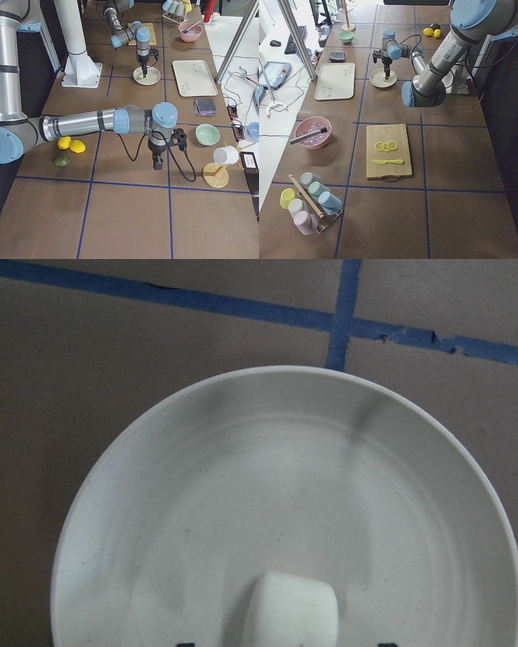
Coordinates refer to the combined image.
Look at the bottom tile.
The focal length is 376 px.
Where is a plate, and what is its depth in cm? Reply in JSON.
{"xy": [244, 462], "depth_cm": 18.3}
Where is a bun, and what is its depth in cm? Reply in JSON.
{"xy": [292, 609], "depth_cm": 15.1}
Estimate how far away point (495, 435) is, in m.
0.19
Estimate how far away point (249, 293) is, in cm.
19.5
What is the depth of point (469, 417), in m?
0.19
